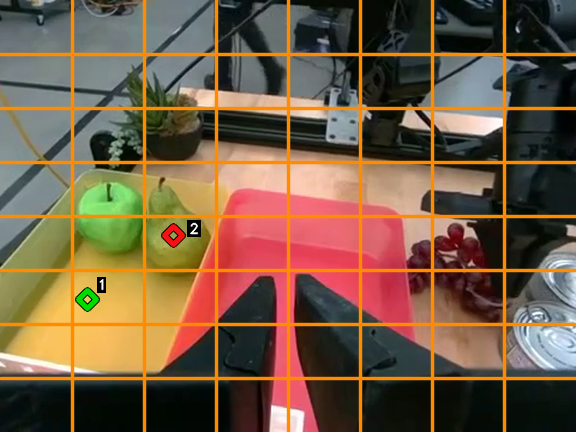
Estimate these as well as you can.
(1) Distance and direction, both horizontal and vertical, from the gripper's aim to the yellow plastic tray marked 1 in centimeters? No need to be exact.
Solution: For a straight-on approach to the yellow plastic tray marked 1, shift the end effector 18 cm to the left and 16 cm down.
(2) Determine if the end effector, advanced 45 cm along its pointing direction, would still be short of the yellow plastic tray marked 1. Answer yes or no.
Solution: No
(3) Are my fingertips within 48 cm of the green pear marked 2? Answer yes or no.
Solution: Yes
